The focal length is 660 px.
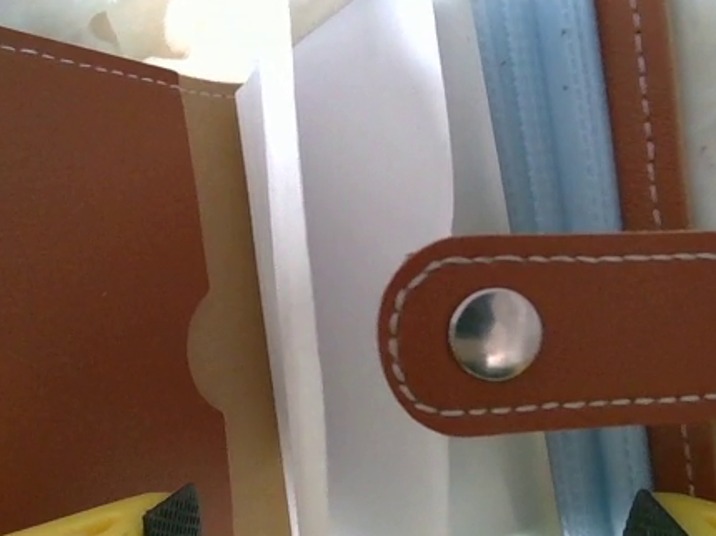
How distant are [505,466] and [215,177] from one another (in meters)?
0.069

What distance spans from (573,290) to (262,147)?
6.1 cm

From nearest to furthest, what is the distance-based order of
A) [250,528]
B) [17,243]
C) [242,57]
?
[17,243], [250,528], [242,57]

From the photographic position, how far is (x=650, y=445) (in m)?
0.092

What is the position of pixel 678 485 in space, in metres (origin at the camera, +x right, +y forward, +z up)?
(0.046, 0.089, -0.031)

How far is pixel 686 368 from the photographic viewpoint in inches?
2.93

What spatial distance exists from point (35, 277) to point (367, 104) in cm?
5.4

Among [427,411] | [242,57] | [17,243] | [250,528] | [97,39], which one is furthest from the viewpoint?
[97,39]

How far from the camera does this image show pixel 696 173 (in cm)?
8.6

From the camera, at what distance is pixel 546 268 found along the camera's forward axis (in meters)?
0.072

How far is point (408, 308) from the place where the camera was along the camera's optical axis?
0.071m

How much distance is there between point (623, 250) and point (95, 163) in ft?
0.255

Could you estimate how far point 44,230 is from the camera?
9.8 cm

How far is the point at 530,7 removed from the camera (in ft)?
0.293

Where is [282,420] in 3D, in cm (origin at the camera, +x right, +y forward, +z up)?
(-1.4, 12.0, -2.8)

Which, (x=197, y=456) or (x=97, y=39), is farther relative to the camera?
(x=97, y=39)

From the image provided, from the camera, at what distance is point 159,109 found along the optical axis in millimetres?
112

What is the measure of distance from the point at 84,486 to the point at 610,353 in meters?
0.075

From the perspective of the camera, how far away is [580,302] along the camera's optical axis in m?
0.073

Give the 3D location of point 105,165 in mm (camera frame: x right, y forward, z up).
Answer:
(-39, 104, 16)

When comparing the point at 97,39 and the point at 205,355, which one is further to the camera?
the point at 97,39

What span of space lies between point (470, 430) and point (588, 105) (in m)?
0.048

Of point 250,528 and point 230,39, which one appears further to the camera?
point 230,39
